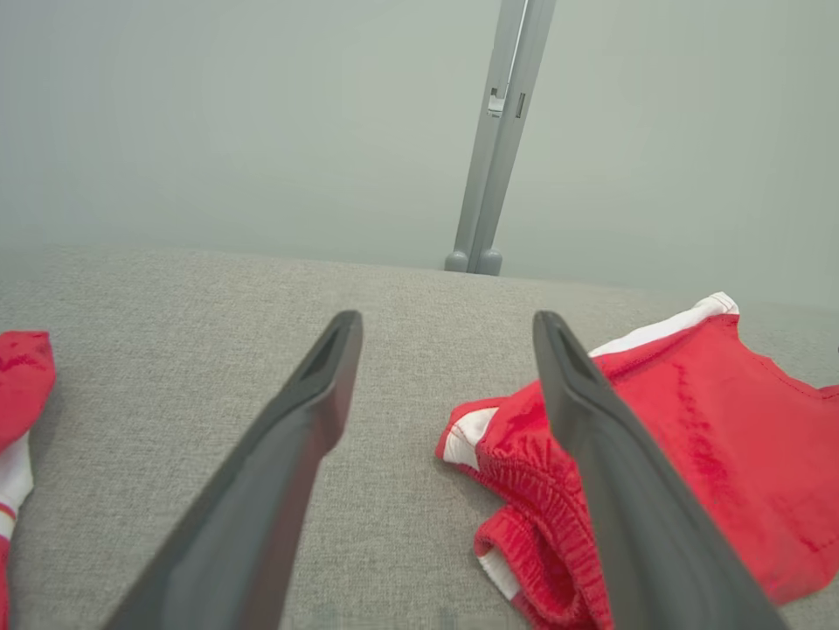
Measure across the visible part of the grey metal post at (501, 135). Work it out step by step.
Actual size: about 7.0 cm
Edges: (476, 130), (520, 139)
Apparent size = sqrt((520 - 476)^2 + (139 - 130)^2) = 45 px
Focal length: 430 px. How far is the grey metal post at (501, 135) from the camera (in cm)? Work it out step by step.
Distance from the camera = focal length * actual size / apparent size = 430 * 7.0 / 45 = 66.9 cm
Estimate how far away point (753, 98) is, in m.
0.65
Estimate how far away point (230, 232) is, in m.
0.68
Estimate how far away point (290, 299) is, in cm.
33.2
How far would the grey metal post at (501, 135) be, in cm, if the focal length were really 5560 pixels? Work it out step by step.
Distance from the camera = focal length * actual size / apparent size = 5560 * 7.0 / 45 = 864.9 cm
